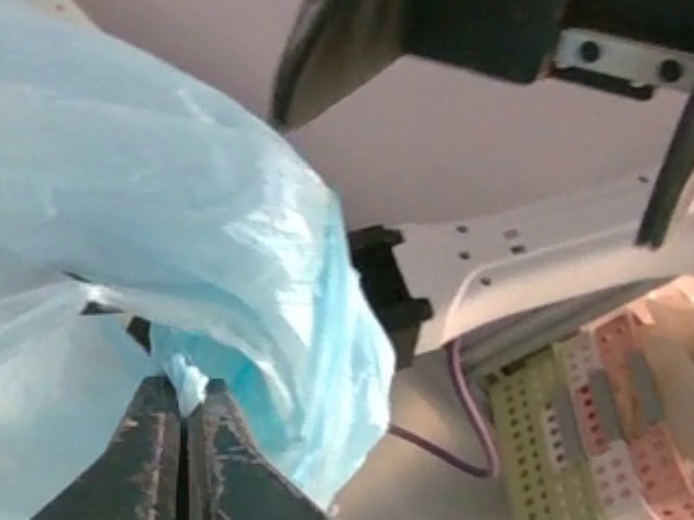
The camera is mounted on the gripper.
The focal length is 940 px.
In this image, the depth of pixel column 462, row 42 is roughly 0.253 m.
The distance from the camera to pixel column 181, row 466 comes out to 0.107 m.
Of pixel column 323, row 127 and pixel column 125, row 223, the more remote from the camera is pixel column 323, row 127.
For pixel column 336, row 31 versus pixel column 497, row 405, the deeper object is pixel column 497, row 405.
Pixel column 125, row 223 and pixel column 497, row 405 sit about 0.812 m from each other.
Seen from the camera, pixel column 175, row 9 lies at a depth of 0.788 m.
